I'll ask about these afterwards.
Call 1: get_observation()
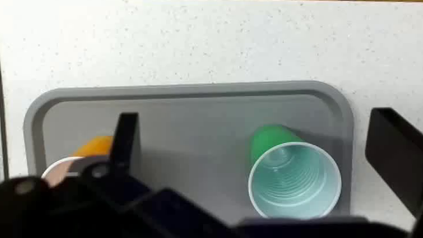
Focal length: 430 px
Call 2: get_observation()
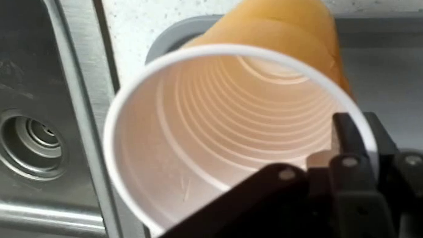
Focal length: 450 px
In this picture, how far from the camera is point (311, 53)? 13.7 cm, roughly.
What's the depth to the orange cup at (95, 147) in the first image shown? Somewhere near 53.4 cm.
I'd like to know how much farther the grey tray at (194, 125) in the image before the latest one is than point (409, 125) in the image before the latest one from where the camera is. Something like 40.7 cm.
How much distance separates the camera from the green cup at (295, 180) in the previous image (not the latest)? I'd estimate 54.7 cm.
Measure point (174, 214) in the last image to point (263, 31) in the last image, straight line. 8.3 cm
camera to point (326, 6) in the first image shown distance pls Roughly 52.2 cm.
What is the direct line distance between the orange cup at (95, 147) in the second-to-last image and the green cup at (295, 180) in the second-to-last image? Roughly 25.4 cm in a straight line.
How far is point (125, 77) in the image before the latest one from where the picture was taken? Close to 53.5 cm.
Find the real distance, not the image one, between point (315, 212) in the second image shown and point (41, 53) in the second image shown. About 42.5 cm apart.
